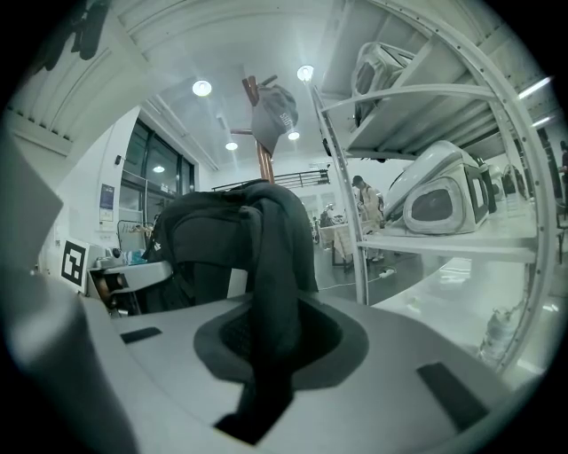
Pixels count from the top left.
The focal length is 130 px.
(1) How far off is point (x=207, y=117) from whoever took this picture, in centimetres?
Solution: 304.5 centimetres
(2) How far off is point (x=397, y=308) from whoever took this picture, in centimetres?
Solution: 44.7 centimetres
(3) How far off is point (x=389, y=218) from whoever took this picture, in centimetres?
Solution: 42.9 centimetres
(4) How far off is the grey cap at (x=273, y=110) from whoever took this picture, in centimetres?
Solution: 29.0 centimetres
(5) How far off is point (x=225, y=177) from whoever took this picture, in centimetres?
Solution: 541.5 centimetres
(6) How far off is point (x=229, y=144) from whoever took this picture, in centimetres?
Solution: 441.1 centimetres
